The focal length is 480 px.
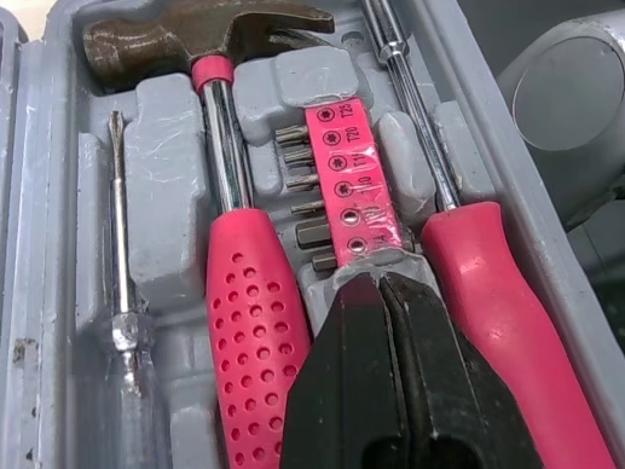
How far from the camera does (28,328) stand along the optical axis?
0.099m

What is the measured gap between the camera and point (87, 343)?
0.340ft

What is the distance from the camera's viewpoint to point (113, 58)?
139mm

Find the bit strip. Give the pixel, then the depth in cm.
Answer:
(340, 166), 11.4 cm

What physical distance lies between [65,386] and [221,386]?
0.032m

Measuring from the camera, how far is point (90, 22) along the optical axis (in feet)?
0.484

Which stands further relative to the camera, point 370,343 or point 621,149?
point 621,149

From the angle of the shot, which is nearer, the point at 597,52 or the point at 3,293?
the point at 3,293

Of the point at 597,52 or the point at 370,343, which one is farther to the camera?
the point at 597,52

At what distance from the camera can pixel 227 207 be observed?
0.388 ft

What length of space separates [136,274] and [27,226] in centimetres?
2.7

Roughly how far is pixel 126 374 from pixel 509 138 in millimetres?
100

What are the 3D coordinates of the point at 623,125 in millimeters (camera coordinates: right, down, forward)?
(143, -50, 211)

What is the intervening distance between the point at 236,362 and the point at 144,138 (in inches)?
2.41

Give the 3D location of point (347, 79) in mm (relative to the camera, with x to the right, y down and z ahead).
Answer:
(9, -41, 126)

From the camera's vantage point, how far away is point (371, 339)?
69 mm

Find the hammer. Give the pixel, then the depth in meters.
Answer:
(209, 46), 0.136 meters

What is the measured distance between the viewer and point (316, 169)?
0.118 meters

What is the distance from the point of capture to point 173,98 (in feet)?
0.416
